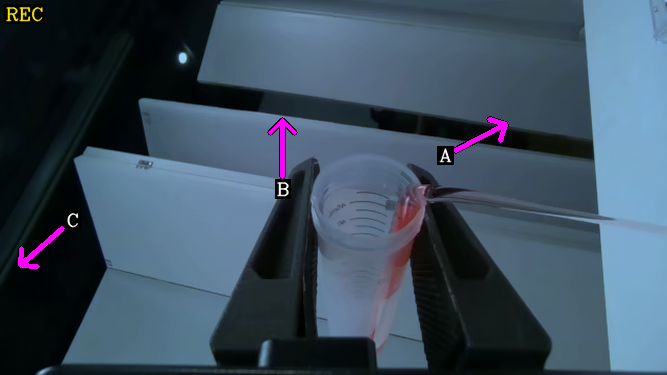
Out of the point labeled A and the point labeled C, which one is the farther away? point labeled C
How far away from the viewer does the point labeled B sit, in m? 1.07
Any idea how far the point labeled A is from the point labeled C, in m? 2.51
